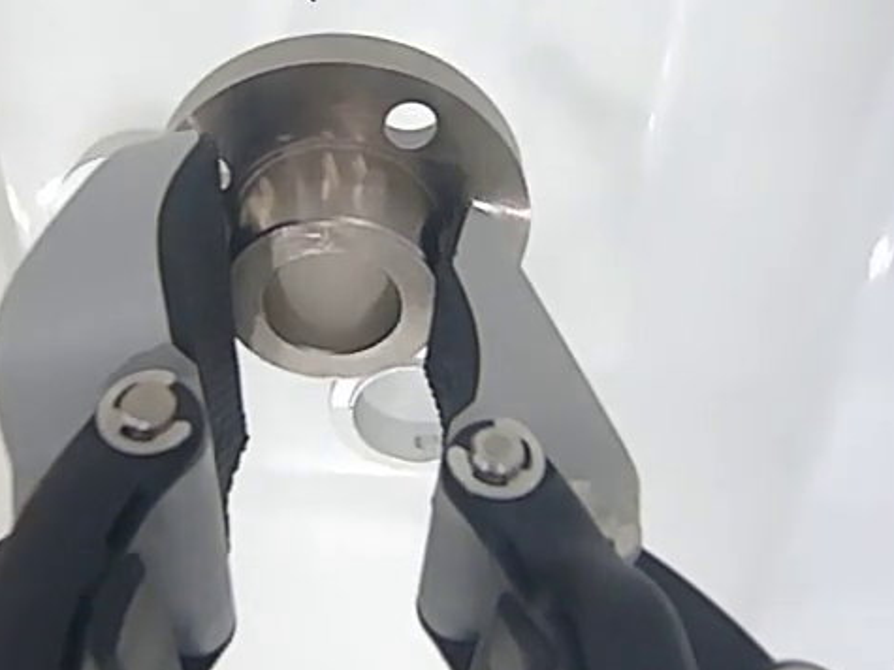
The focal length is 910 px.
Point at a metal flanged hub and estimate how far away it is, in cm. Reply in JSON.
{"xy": [345, 142], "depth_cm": 12.8}
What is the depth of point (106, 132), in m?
0.24
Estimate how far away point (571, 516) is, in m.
0.08
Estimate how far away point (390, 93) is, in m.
0.13
